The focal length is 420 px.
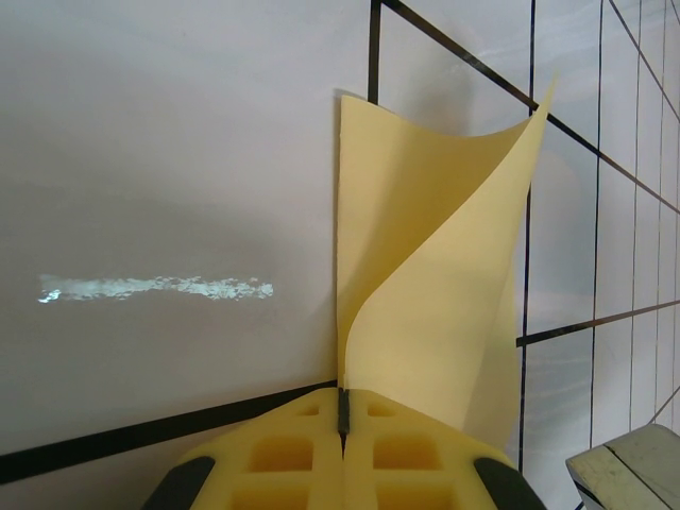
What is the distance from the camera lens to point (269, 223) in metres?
0.086

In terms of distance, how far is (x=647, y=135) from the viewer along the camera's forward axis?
1.126 ft

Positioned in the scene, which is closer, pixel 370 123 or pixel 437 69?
pixel 370 123

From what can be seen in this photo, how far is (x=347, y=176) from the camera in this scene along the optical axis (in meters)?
0.100

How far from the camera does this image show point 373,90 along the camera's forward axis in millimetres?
107

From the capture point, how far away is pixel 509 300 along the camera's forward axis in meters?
0.159

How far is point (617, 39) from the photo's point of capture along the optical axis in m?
0.274

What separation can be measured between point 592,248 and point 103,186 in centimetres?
25.3

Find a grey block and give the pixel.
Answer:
(632, 468)

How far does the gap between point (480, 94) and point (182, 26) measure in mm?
108

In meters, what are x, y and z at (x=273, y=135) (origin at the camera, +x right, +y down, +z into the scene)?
(-0.013, -0.025, 0.086)

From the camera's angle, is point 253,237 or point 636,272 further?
point 636,272

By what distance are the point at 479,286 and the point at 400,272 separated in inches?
1.44

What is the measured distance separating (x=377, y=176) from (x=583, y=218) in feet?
0.570

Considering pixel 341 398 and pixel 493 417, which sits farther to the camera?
pixel 493 417

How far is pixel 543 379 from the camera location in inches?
7.49

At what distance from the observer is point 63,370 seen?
61 mm

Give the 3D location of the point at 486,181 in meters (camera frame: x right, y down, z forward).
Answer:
(0.043, -0.022, 0.123)
